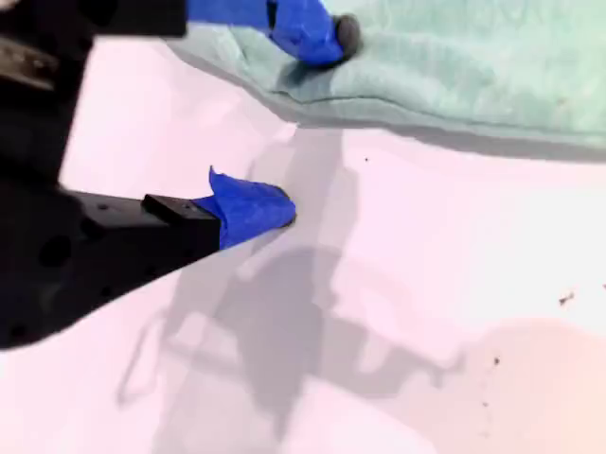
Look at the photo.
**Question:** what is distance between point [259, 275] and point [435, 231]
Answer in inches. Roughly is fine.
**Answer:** approx. 3 in

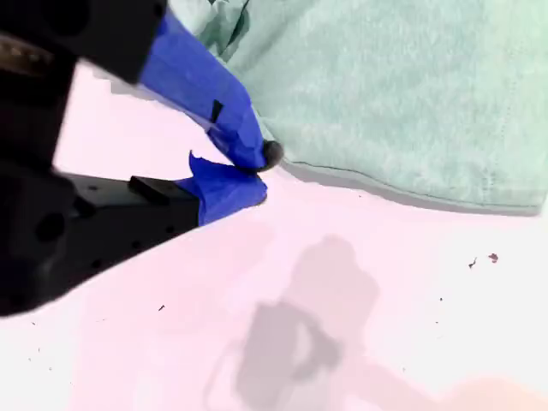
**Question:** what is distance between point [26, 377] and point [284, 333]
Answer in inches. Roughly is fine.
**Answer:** approx. 7 in

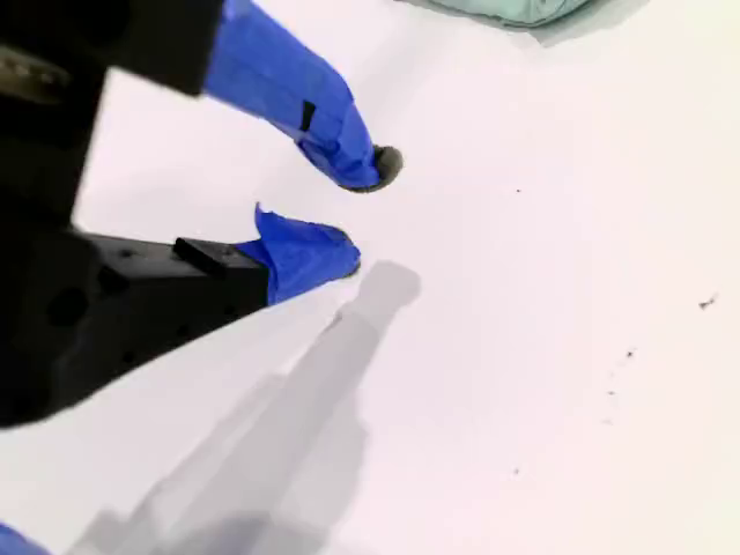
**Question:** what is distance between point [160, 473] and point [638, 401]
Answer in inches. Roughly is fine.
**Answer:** approx. 5 in

